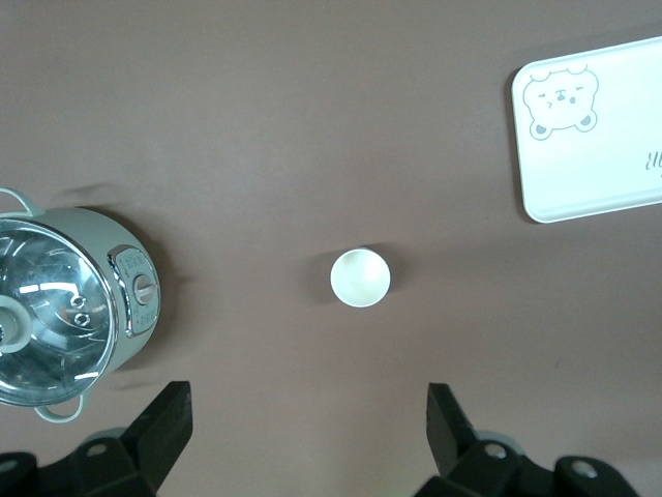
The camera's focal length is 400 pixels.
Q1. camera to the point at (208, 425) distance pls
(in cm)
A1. 65.6 centimeters

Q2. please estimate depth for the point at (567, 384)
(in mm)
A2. 626 millimeters

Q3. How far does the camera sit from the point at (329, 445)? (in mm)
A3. 655 millimeters

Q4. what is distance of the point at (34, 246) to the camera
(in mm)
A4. 536 millimeters

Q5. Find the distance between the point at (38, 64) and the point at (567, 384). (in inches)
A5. 36.3 inches

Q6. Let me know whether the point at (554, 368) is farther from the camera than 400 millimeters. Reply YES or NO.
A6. YES

